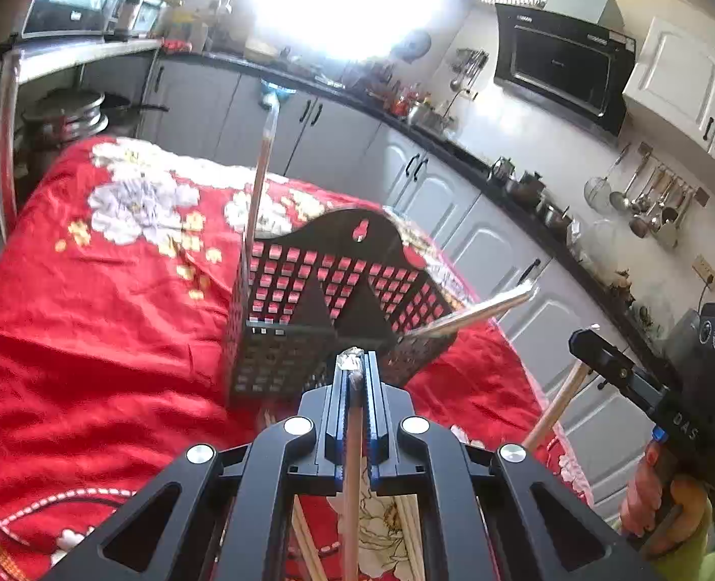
- What is the distance between the black perforated utensil basket at (299,315) and the surface at (399,47), measured point to point? Measure in cm.
- 228.2 cm.
- What is the distance between the surface at (518,57) and the red floral cloth at (97,335), measured point to point? Measure in cm.
- 207.0 cm.
- What is the distance between the surface at (82,274) and the surface at (579,339), measured point to point? Measure in cm.
- 42.7 cm.
- What is the distance between the surface at (226,239) and the surface at (428,168), measured point to point? Measure in cm.
- 118.3 cm.
- Nearer to camera: the red floral cloth at (97,335), or the surface at (226,239)?
- The red floral cloth at (97,335).
- Where along the depth axis is the black perforated utensil basket at (299,315), counting from the camera? Measure in cm.
- 25.3 cm.
- Find the depth of the surface at (518,57). Measure in cm.
- 123.2 cm.
- Find out if the surface at (82,274) is farther than 50 cm from the camera
Answer yes or no.
- No.
